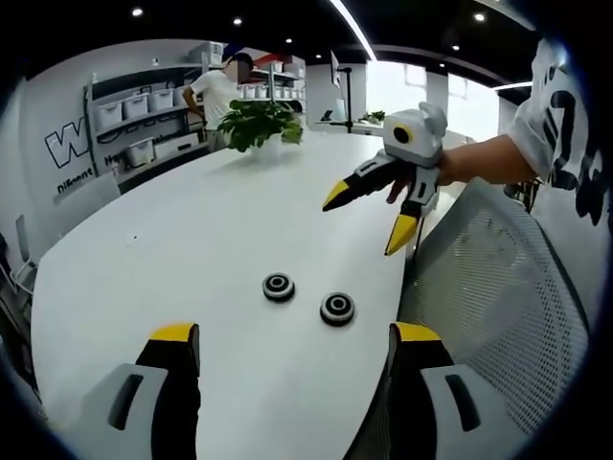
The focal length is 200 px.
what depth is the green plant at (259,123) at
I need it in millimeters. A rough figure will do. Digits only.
734
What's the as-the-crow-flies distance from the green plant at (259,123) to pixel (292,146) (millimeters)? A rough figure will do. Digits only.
433
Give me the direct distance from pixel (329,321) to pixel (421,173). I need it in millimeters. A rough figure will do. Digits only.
217
